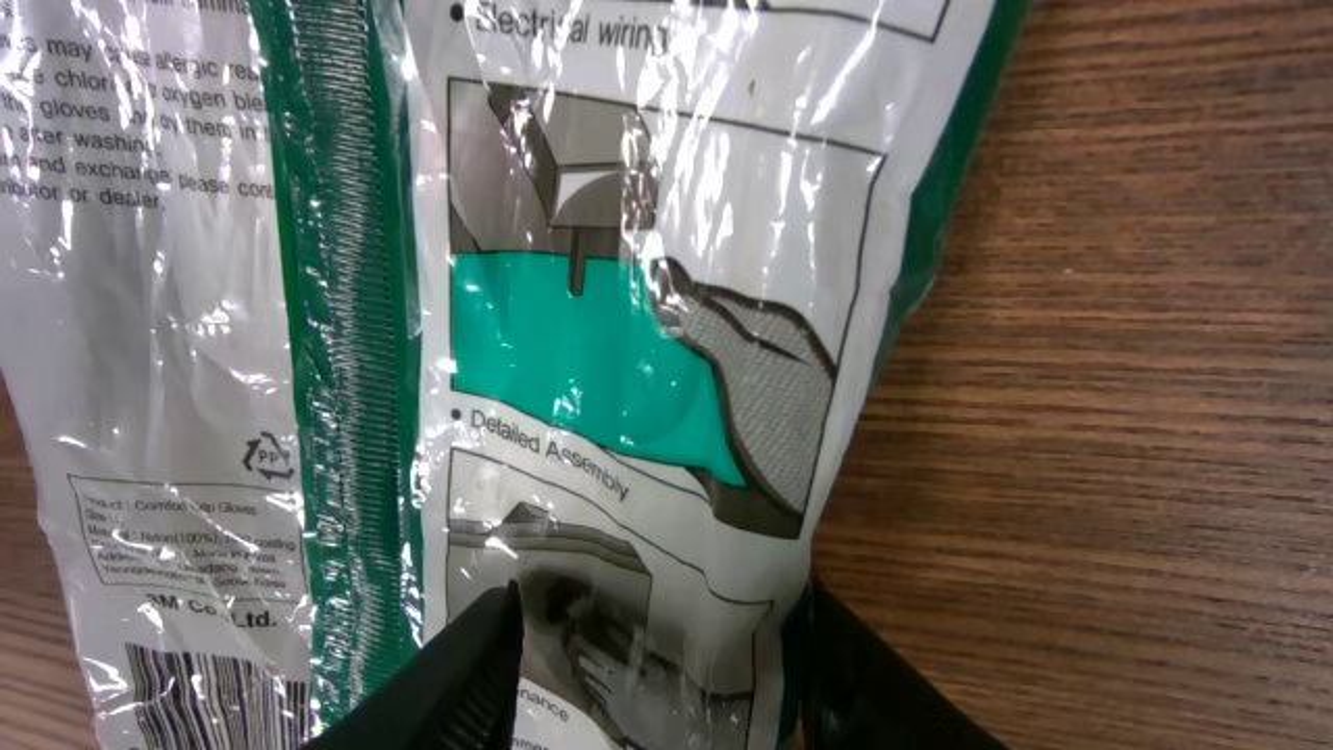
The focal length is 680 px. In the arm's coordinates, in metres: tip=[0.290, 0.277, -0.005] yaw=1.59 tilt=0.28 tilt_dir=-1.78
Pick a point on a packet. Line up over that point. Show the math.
Packet: at (538, 269)
Going straight down, the gripper lands at: (658, 621)
Gap right in the picture ≈ -0.014 m
Gap up in the picture ≈ 0.049 m
Picture right, in the arm's axes = (cos(yaw), sin(yaw)) = (cos(1.59), sin(1.59)) = (-0.019, 1.000)
Picture up, in the arm's axes = (-sin(yaw), cos(yaw)) = (-1.000, -0.019)
Move = gap right × picture right + gap up × picture up = -0.014 × (-0.019, 1.000) + 0.049 × (-1.000, -0.019) = (-0.049, -0.015) m
Goal = tip + move = (0.290, 0.277) + (-0.049, -0.015) = (0.241, 0.262) m
Distance to move = √((-0.049)² + (-0.015)²) = 0.051 m
Lined up already (within 0.02 m)? 0.051 ≥ 0.02, so no
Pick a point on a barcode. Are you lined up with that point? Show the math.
Barcode: at (215, 705)
Going straight down, the gripper lands at: (658, 621)
Gap right in the picture ≈ -0.083 m
Gap up in the picture ≈ -0.034 m
Picture right, in the arm's axes = (cos(yaw), sin(yaw)) = (cos(1.59), sin(1.59)) = (-0.019, 1.000)
Picture up, in the arm's axes = (-sin(yaw), cos(yaw)) = (-1.000, -0.019)
Move = gap right × picture right + gap up × picture up = -0.083 × (-0.019, 1.000) + (-0.034) × (-1.000, -0.019) = (0.036, -0.082) m
Goal = tip + move = (0.290, 0.277) + (0.036, -0.082) = (0.326, 0.195) m
Distance to move = √(0.036² + (-0.082)²) = 0.090 m
Lined up (within 0.02 m)? 0.090 ≥ 0.02, so no
